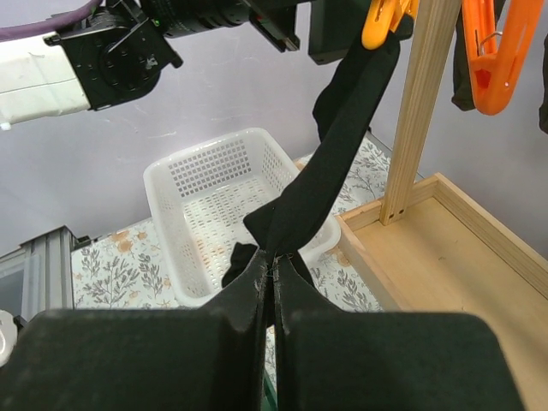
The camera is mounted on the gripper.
Q1. Compute the depth of the black sock at x=343, y=146 in camera coordinates.
A1. 15.0 centimetres.

Q2. Please tell me the depth of the spot at pixel x=383, y=267 as seen from the camera.
A2. 57.1 centimetres.

Q3. Is the spot at pixel x=235, y=157 at less than 100 centimetres from the camera?
A3. Yes.

Q4. So how far away from us is the spot at pixel x=164, y=100 in this picture?
A4. 62.0 centimetres.

Q5. Estimate the camera's range to the spot at pixel x=235, y=142.
A5. 71.2 centimetres.

